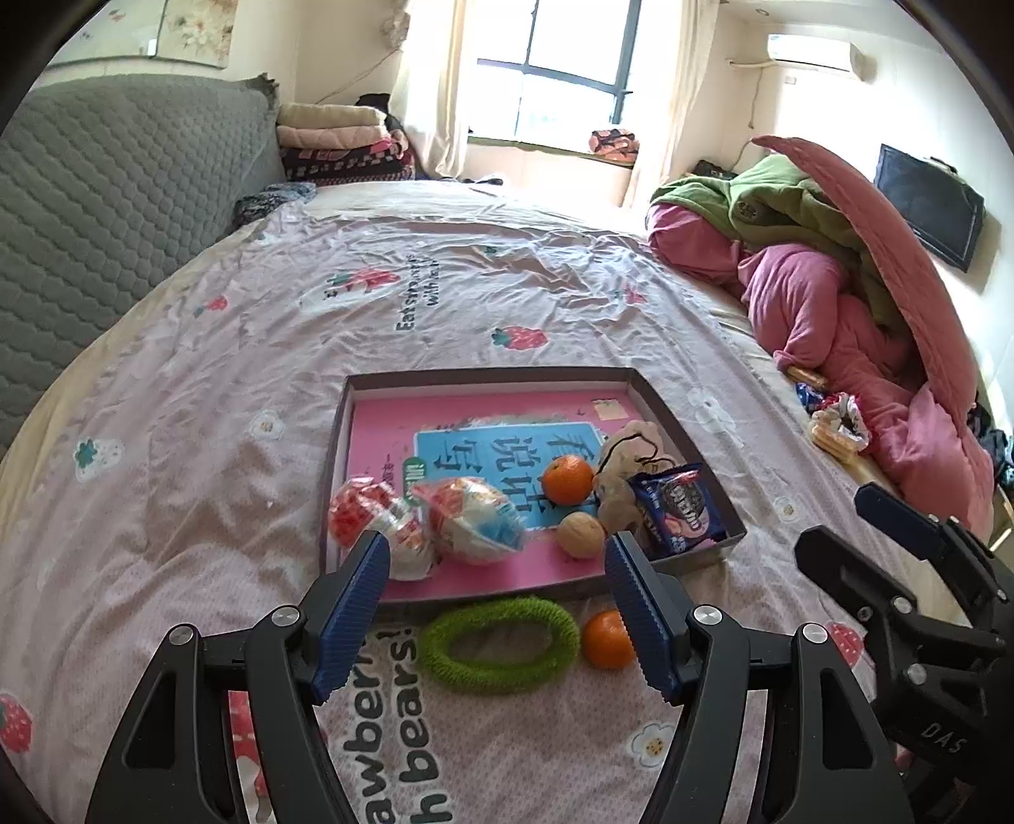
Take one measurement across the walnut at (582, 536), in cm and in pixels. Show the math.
Real size ≈ 3.2 cm
Opposite edges: (568, 555), (597, 518)
Size in pixels = sqrt((597 - 568)^2 + (555 - 518)^2) = 47 px
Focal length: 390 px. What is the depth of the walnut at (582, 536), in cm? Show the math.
Distance from the camera = focal length * real size / size in pixels = 390 * 3.2 / 47 = 26.6 cm
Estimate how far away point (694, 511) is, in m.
0.255
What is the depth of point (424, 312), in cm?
50.4
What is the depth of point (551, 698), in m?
0.191
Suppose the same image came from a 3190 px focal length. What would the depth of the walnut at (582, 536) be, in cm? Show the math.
Distance from the camera = focal length * real size / size in pixels = 3190 * 3.2 / 47 = 217.2 cm
